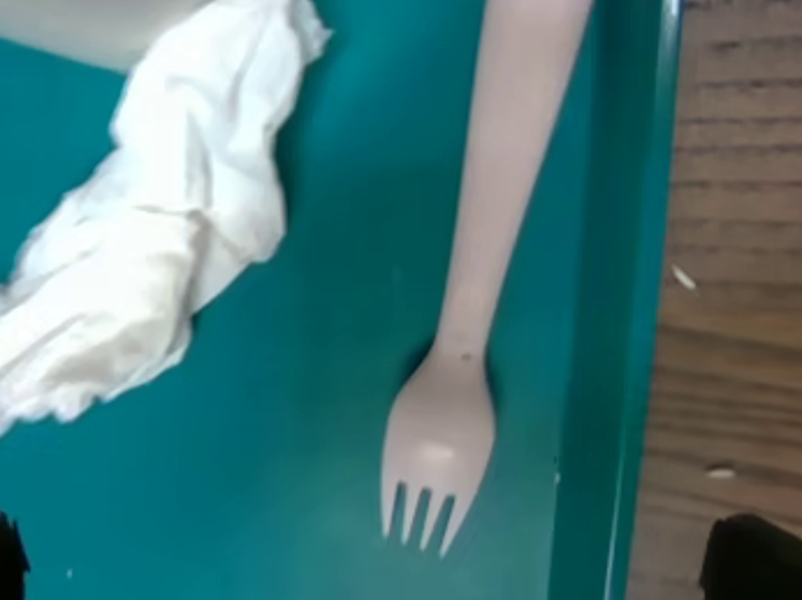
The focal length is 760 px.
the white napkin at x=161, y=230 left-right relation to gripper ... Left
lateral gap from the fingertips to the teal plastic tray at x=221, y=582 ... Left 4 cm
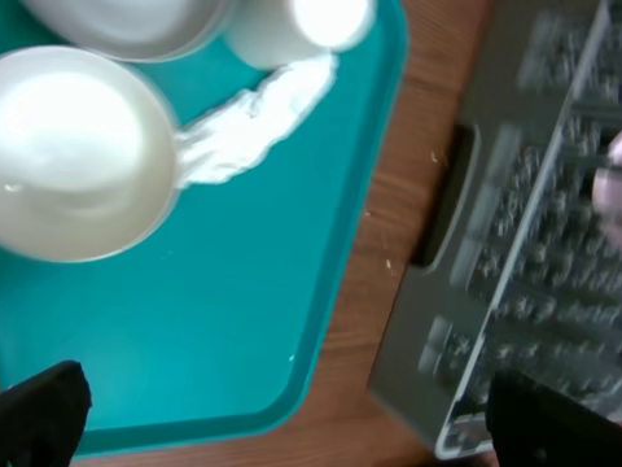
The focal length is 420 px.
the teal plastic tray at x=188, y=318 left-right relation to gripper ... Left
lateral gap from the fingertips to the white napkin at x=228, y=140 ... Left 4 cm
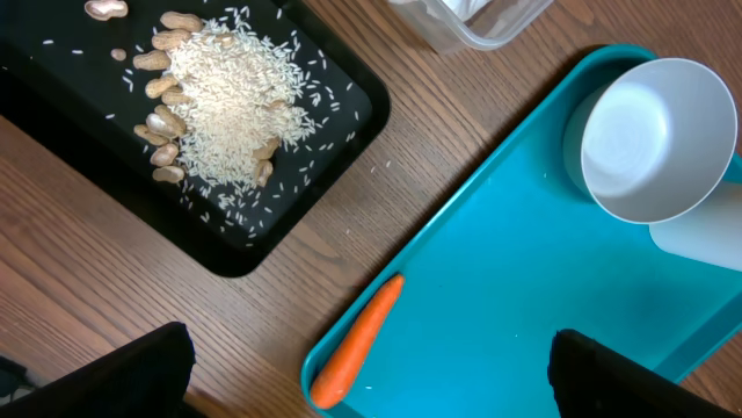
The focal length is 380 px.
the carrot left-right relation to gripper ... Left
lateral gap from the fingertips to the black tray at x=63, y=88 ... Left 23 cm
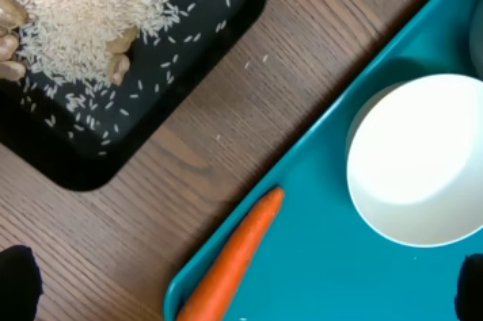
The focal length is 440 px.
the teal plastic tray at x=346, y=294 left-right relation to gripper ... Right
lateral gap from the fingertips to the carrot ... Left 3 cm
